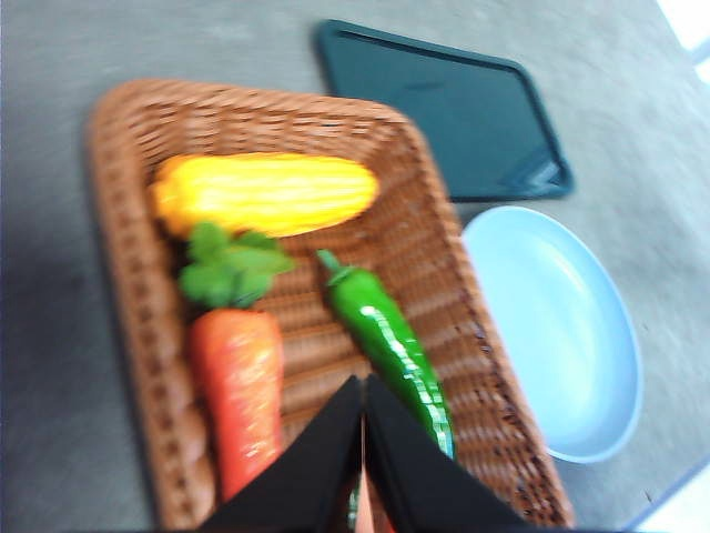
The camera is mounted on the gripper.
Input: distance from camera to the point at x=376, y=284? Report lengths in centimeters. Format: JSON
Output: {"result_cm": 29.3}
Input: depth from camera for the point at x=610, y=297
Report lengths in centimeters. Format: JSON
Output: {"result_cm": 46.1}
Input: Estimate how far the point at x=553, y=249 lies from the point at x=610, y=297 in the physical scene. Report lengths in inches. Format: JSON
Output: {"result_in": 2.6}
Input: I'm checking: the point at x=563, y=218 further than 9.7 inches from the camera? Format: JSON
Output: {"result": true}
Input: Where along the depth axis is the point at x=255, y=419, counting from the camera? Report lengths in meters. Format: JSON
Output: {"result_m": 0.230}
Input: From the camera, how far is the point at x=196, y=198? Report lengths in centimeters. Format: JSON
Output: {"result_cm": 24.1}
